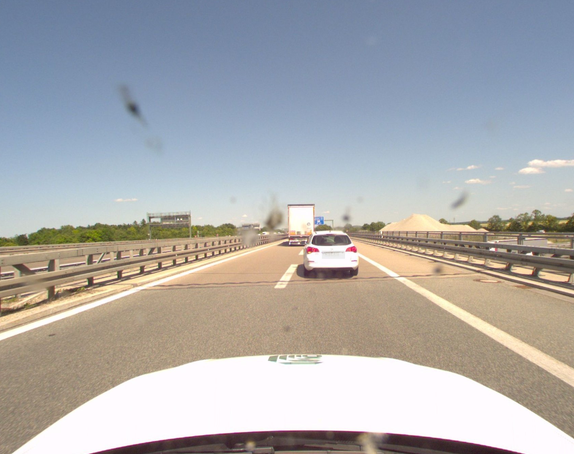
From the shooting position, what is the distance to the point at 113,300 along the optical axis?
751 centimetres

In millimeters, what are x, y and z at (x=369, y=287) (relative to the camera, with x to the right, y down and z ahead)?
(2080, 1522, 8338)

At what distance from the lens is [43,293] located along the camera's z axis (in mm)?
8216

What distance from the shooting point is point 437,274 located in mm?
10645

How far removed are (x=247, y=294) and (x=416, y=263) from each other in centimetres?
901

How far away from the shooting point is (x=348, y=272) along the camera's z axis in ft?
33.4

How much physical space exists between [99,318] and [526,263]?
34.8 ft

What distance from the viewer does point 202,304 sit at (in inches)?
272

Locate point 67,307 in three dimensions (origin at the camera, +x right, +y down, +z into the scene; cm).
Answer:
(-450, 162, 682)

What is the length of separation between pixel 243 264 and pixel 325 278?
5.76 metres

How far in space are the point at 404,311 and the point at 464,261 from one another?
8.99 meters

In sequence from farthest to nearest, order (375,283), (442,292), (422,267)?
(422,267) > (375,283) > (442,292)

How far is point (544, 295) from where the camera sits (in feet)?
23.0

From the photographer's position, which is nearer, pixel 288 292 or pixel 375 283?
pixel 288 292

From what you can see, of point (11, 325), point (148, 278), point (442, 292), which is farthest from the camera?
point (148, 278)

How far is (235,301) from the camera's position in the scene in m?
7.08

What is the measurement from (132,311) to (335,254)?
17.8ft

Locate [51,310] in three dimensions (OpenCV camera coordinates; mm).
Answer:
(-4553, 1584, 6410)

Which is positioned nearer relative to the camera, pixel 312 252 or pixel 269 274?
pixel 312 252

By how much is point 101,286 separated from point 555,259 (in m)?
11.7

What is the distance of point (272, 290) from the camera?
27.5ft

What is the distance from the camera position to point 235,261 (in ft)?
54.4

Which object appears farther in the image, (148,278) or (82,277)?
(148,278)
